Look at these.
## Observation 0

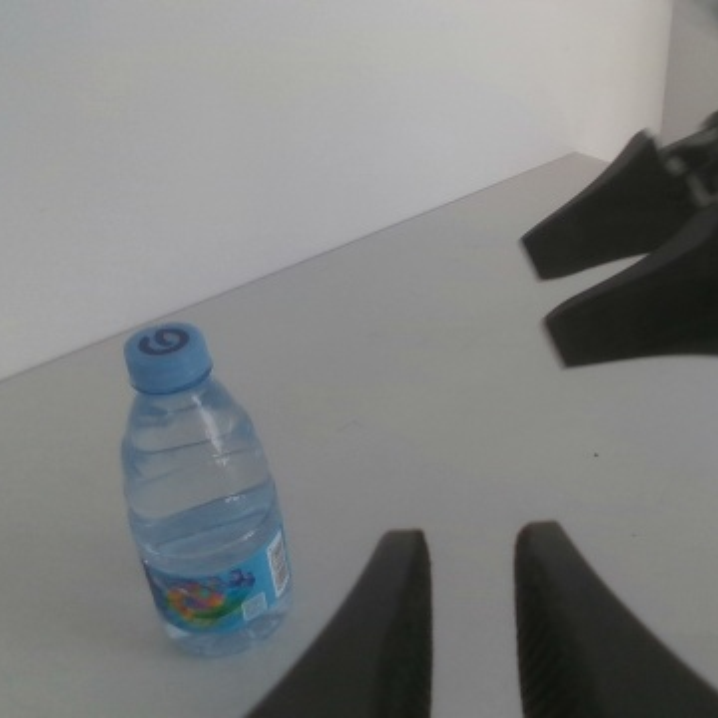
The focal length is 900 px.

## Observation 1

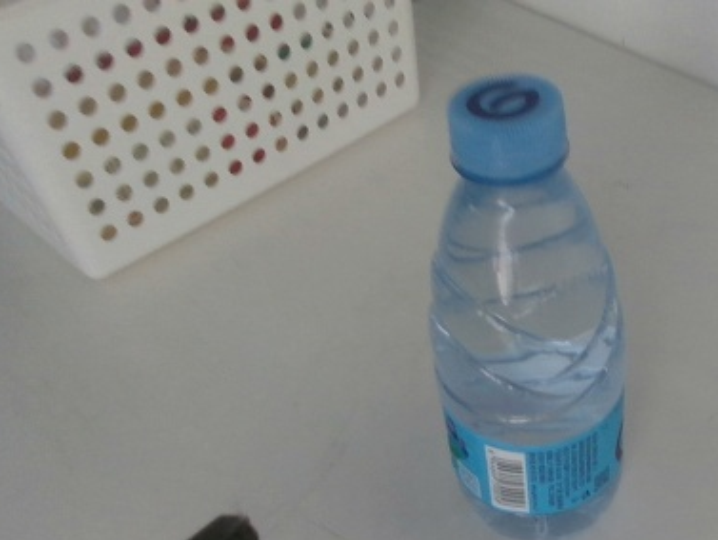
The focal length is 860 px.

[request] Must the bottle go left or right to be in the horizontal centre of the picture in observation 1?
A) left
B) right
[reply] A
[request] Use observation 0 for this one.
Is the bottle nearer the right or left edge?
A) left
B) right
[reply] A
